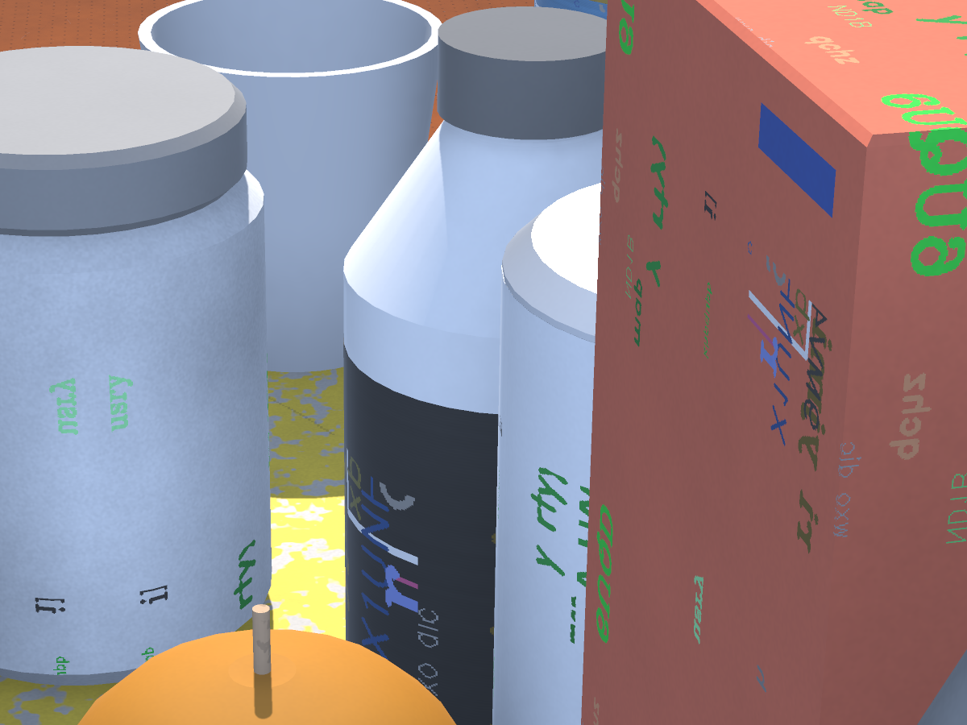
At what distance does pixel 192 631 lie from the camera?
480mm

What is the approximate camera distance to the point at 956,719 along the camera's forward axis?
198 mm

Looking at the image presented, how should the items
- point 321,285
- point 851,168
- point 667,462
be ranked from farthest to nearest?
point 321,285, point 667,462, point 851,168

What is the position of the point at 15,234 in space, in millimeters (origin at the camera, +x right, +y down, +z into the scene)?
(-81, -22, 443)

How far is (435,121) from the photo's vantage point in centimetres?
286.4

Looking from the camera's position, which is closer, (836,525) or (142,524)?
(836,525)

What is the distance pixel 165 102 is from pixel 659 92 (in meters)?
0.213

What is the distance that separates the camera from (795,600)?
239 millimetres

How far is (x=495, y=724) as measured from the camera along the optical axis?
1.279 feet

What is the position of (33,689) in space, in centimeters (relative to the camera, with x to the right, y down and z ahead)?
(-8.5, 6.1, 48.0)

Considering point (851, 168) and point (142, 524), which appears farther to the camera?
point (142, 524)

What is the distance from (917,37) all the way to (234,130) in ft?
0.773

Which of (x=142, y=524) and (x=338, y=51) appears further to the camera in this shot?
(x=338, y=51)

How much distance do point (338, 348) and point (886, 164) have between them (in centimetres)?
40.4

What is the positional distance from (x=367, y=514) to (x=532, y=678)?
68 mm

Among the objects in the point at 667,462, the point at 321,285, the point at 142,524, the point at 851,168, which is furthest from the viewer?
the point at 321,285

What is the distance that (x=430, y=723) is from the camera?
37.1cm

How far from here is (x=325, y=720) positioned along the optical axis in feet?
1.179

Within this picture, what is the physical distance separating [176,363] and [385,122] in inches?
5.72

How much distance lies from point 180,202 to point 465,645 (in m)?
0.093

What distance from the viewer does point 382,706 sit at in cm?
36.6

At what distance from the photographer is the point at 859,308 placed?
219mm

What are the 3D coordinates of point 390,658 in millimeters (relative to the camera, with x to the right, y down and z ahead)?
(-16, 51, 437)
